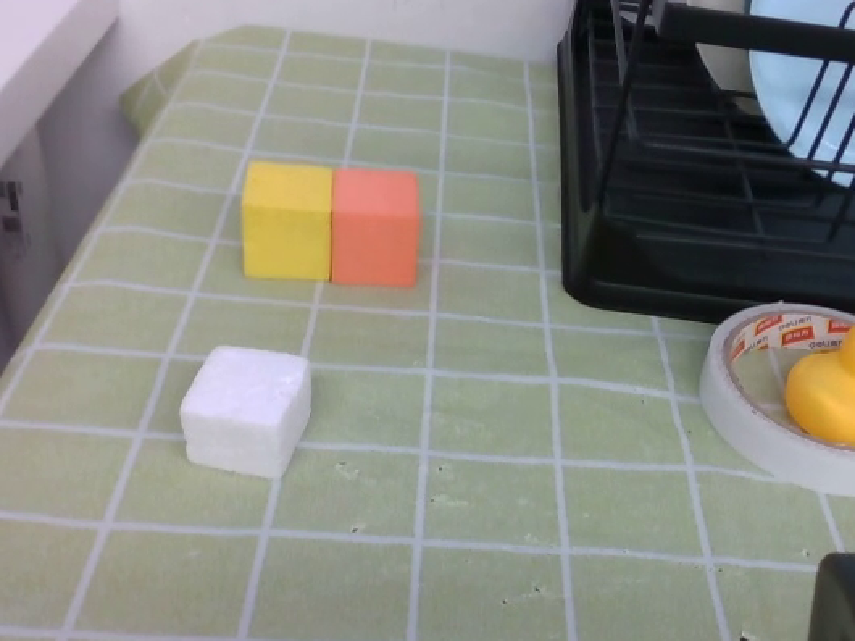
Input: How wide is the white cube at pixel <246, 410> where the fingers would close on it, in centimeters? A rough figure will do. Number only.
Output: 4
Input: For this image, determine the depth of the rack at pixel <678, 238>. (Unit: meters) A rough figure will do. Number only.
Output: 0.41
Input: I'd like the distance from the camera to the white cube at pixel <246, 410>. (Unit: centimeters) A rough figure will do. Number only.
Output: 32
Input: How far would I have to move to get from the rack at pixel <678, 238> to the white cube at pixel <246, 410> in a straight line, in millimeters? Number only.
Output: 195
